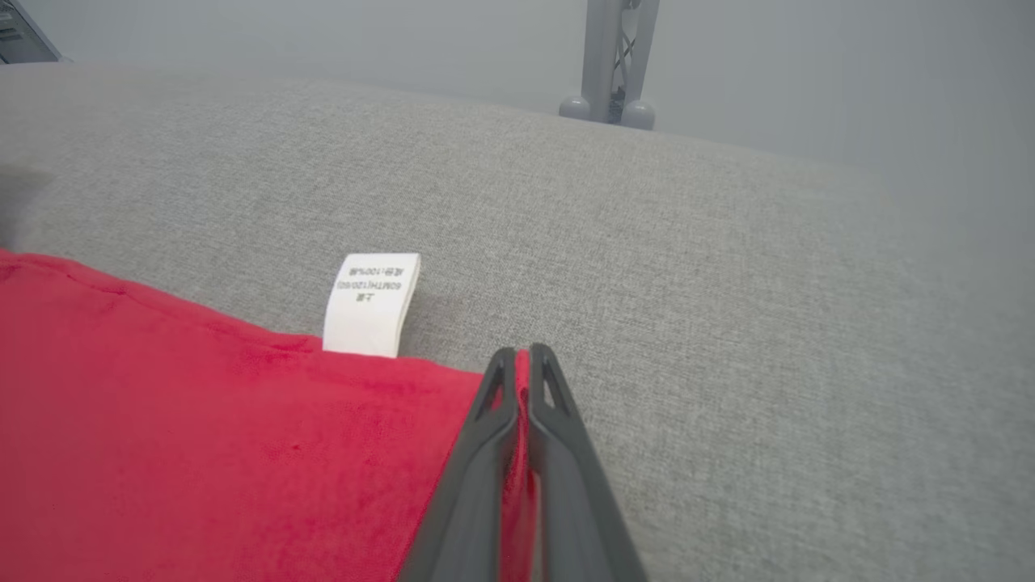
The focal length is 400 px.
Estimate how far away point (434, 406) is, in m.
0.111
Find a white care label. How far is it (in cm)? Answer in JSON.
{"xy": [371, 304], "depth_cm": 11.5}
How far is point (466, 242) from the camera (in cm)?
15.6
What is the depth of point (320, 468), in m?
0.101
